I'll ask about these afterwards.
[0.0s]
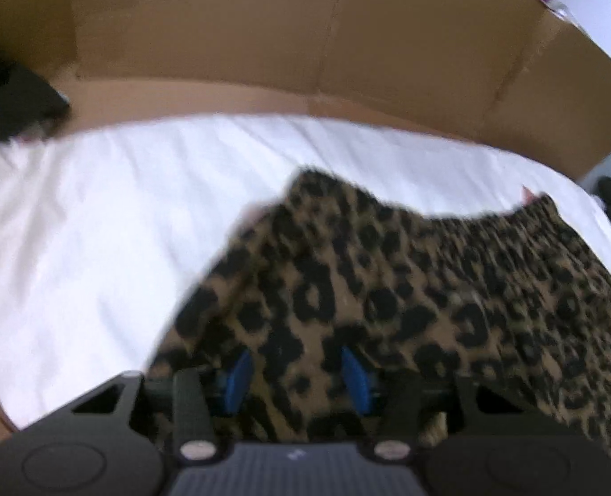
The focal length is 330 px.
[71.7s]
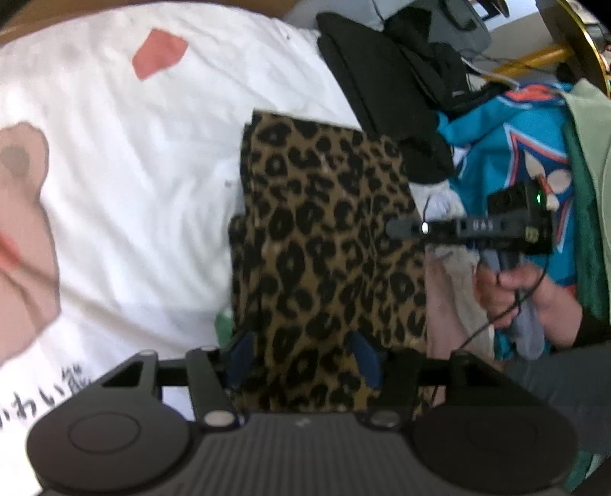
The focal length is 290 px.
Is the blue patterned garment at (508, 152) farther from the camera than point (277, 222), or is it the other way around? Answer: The blue patterned garment at (508, 152)
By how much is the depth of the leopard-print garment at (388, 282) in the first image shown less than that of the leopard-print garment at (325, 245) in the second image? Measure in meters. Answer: 0.03 meters
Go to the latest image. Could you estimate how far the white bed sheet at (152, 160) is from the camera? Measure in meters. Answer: Roughly 0.18 meters
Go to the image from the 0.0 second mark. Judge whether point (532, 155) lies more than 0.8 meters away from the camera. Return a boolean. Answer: False
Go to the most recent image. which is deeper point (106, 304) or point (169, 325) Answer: Point (169, 325)
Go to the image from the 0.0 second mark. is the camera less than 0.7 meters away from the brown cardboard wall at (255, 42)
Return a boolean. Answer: True
